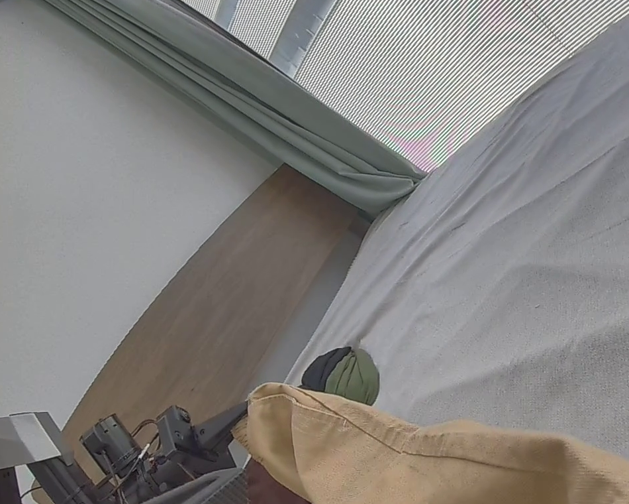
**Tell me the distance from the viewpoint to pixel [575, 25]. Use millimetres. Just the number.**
759

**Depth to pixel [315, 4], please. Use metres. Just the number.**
1.146

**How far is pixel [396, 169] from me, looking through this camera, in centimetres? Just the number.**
131.6

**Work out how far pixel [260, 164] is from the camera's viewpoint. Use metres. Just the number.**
1.531

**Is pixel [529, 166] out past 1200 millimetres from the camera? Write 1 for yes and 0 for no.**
0

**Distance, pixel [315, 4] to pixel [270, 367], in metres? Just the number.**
1.273

